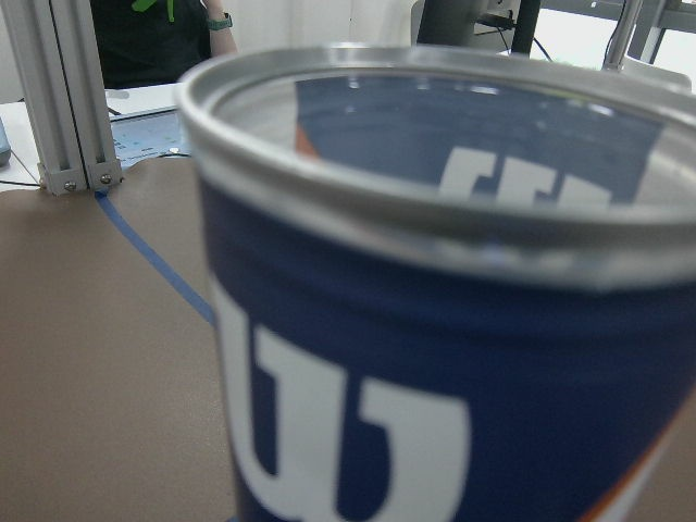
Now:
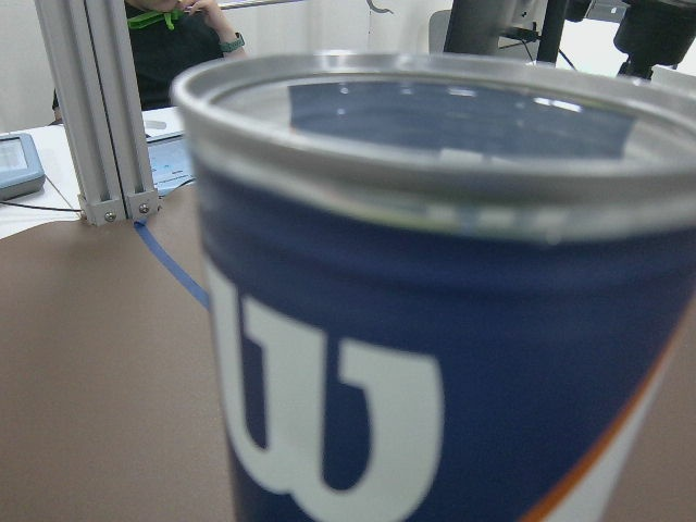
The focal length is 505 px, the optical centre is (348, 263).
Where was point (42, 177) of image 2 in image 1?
[8, 152]
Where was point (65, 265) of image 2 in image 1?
[22, 233]
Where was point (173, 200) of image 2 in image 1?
[136, 172]
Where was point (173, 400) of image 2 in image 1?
[123, 361]
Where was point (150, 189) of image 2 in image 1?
[112, 160]
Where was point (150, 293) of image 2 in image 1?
[107, 260]
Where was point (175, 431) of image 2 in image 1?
[123, 389]
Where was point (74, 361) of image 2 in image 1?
[25, 323]
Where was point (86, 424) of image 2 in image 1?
[33, 382]
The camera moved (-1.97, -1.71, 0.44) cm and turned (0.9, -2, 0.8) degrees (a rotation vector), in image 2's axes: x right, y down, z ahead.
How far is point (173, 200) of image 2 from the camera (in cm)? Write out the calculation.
In image 1: (136, 172)
Lens distortion: small
Corrected for the turn = (136, 172) rotated by (-0.9, 2, -0.8) degrees = (156, 184)
Disparity in x = 156 - 173 = -17 px
Pixels from centre = 156 - 348 = -192 px
Depth = (focal length · move right - pixels from centre · move ahead) / disparity = (505 · (-1.97) - (-192) · 0.44) / (-17) = (-994.85 - (-84.48)) / (-17) = -910.37 / (-17) = 53.6 cm
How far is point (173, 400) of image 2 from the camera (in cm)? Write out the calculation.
In image 1: (123, 361)
Lens distortion: small
Corrected for the turn = (123, 361) rotated by (-0.9, 2, -0.8) degrees = (145, 371)
Disparity in y = 371 - 400 = -29 px
Pixels from centre = 371 - 263 = 108 px
Depth = (focal length · move down - pixels from centre · move ahead) / disparity = (505 · (-1.71) - 108 · 0.44) / (-29) = (-863.55 - 47.52) / (-29) = -911.07 / (-29) = 31.4 cm
